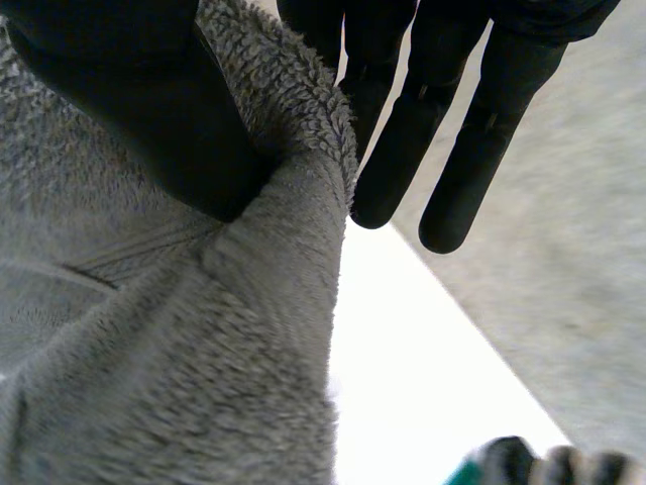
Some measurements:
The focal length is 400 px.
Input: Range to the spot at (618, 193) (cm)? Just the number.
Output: 47.7
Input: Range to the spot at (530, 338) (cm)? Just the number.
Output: 56.2
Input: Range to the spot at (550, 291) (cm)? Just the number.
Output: 53.8
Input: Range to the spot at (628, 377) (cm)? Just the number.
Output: 49.5
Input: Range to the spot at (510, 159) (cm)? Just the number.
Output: 54.8
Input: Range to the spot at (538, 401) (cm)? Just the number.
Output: 56.5
